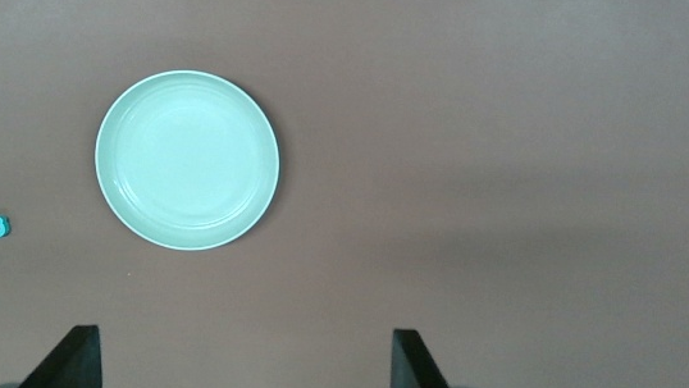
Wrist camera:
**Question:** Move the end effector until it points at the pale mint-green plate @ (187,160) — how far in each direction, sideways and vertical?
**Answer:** 9.3 cm to the left, then 1.3 cm up

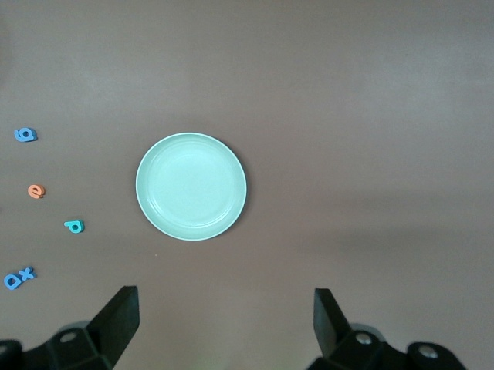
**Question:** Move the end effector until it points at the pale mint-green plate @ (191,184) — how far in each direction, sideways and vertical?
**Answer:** 9.3 cm to the left, then 1.7 cm up

